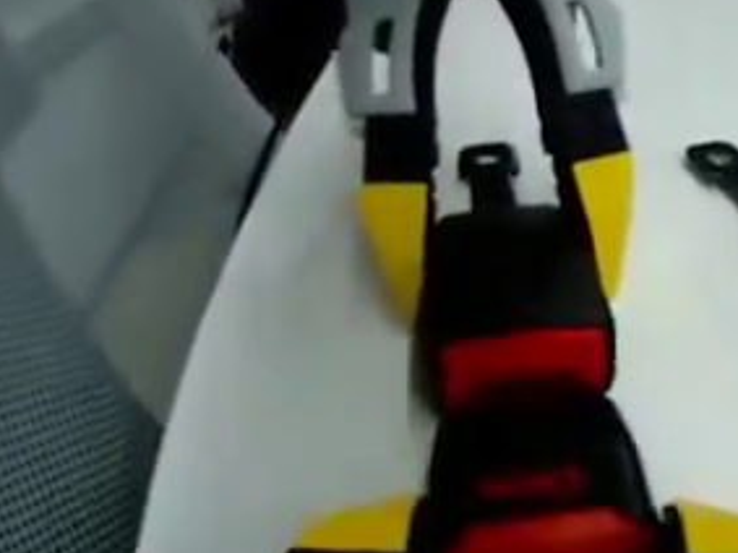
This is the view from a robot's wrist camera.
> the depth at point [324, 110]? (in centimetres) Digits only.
34.6
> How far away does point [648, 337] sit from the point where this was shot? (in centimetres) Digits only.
15.3
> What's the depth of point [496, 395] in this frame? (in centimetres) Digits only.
12.9
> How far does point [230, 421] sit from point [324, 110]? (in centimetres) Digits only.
23.0
